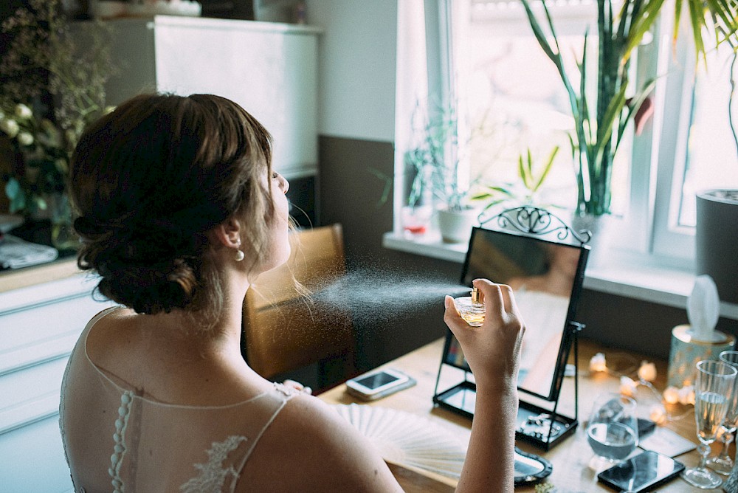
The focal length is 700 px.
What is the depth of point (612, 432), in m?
1.53
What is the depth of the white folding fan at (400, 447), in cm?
154.6
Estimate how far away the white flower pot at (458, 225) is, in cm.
252.7
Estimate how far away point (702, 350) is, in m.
1.82
